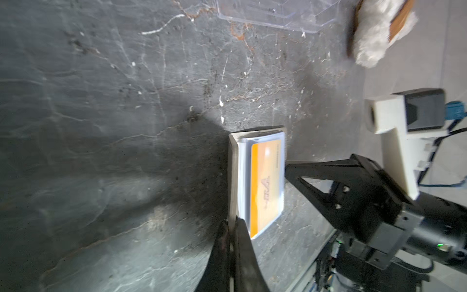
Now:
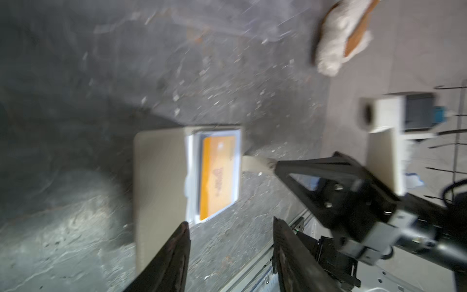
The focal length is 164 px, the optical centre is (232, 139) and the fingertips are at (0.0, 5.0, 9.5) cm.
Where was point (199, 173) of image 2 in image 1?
[248, 184]
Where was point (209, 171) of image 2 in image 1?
[258, 181]
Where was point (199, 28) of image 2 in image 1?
[241, 24]
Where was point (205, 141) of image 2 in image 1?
[253, 149]
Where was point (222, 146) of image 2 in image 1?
[269, 153]
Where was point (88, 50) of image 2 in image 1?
[136, 56]
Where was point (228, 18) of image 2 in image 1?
[270, 11]
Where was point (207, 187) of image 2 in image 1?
[256, 199]
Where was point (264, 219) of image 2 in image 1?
[307, 231]
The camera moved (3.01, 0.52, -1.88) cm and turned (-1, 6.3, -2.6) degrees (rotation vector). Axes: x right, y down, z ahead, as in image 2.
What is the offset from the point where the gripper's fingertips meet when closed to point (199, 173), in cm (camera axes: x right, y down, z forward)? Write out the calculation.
In image 1: (248, 184)
Lens distortion: small
Without the rotation = (248, 184) rotated by (1, -6.3, 2.6) degrees = (228, 181)
Parallax in x = 228 - 199 = 29 px
Pixels from centre = 228 - 232 = -4 px
Depth = (focal length × move right - pixels from centre × move ahead) / parallax = (164 × 3.01 - (-4) × (-1.88)) / 29 = (493.64 - 7.52) / 29 = 486.12 / 29 = 16.8 cm
Right of the camera ≈ -3.4 cm
Down from the camera ≈ 3.3 cm
From the fingertips = (right, down, depth) - fingertips = (-3.4, 3.3, 16.8) - (0.0, 5.0, 9.5) = (-3.4, -1.7, 7.3) cm
Between the fingers? no
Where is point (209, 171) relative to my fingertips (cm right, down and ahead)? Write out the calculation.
In image 1: (258, 181)
Lens distortion: small
Without the rotation = (258, 181) rotated by (1, -6.3, 2.6) degrees = (238, 178)
Parallax in x = 238 - 209 = 29 px
Pixels from centre = 238 - 232 = 6 px
Depth = (focal length × move right - pixels from centre × move ahead) / parallax = (164 × 3.01 - 6 × (-1.88)) / 29 = (493.64 - (-11.28)) / 29 = 504.92 / 29 = 17.4 cm
Right of the camera ≈ -2.5 cm
Down from the camera ≈ 3.1 cm
From the fingertips = (right, down, depth) - fingertips = (-2.5, 3.1, 17.4) - (0.0, 5.0, 9.5) = (-2.5, -1.9, 7.9) cm
Between the fingers? no
